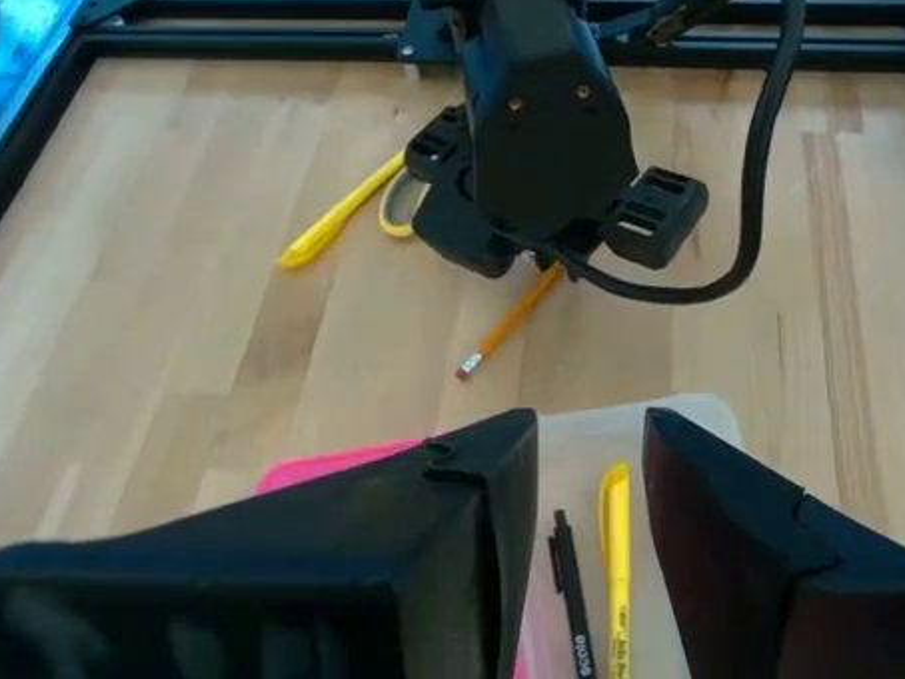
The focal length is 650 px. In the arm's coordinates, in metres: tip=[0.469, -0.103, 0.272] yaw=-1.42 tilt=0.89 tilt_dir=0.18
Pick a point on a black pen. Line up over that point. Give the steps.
Black pen: at (570, 592)
Going straight down, the gripper lands at: (553, 624)
Gap right in the image: about 0.009 m
Gap up in the image: about 0.015 m
Image right, in the arm's axes = (cos(yaw), sin(yaw)) = (cos(-1.42), sin(-1.42)) = (0.150, -0.989)
Image up, in the arm's axes = (-sin(yaw), cos(yaw)) = (0.989, 0.150)
Move = gap right * image right + gap up * image up = 0.009 * (0.150, -0.989) + 0.015 * (0.989, 0.150) = (0.016, -0.007) m
Goal = tip + move = (0.469, -0.103) + (0.016, -0.007) = (0.485, -0.110) m
Distance to move = sqrt(0.016^2 + (-0.007)^2) = 0.017 m
Lined up before moving (within 0.02 m)? 0.017 < 0.02, so yes
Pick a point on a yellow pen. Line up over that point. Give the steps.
Yellow pen: at (616, 562)
Going straight down, the gripper lands at: (553, 624)
Gap right in the image: about 0.034 m
Gap up in the image: about 0.028 m
Image right, in the arm's axes = (cos(yaw), sin(yaw)) = (cos(-1.42), sin(-1.42)) = (0.150, -0.989)
Image up, in the arm's axes = (-sin(yaw), cos(yaw)) = (0.989, 0.150)
Move = gap right * image right + gap up * image up = 0.034 * (0.150, -0.989) + 0.028 * (0.989, 0.150) = (0.033, -0.029) m
Goal = tip + move = (0.469, -0.103) + (0.033, -0.029) = (0.502, -0.132) m
Distance to move = sqrt(0.033^2 + (-0.029)^2) = 0.044 m
Lined up before moving (within 0.02 m)? 0.044 >= 0.02, so no
